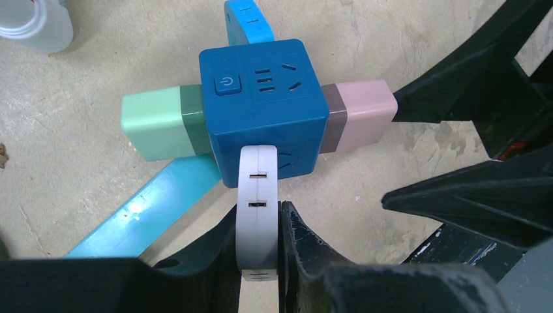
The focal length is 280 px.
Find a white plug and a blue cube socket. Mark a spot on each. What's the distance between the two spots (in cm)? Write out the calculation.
White plug: at (258, 174), depth ≈ 11.7 cm
Blue cube socket: at (273, 114), depth ≈ 13.1 cm
Difference across the image ≈ 2.8 cm
Depth difference = 13.1 - 11.7 = 1.4 cm
Distance = √(difference across the image² + depth difference²) = √(2.8² + 1.4²) = 3.1 cm
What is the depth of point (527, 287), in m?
0.357
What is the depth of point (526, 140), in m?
0.168
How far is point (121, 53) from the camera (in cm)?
20.8
